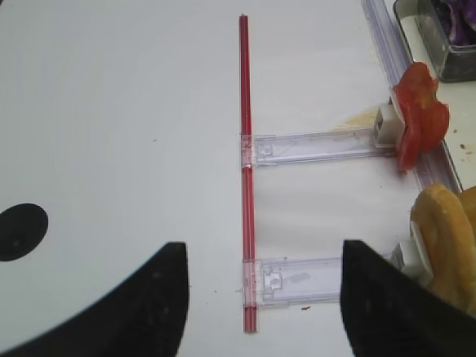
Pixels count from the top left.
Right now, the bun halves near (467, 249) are 0.167 m from the gripper tips.
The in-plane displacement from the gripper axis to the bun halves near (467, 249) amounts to 0.121 m to the right and 0.056 m down.
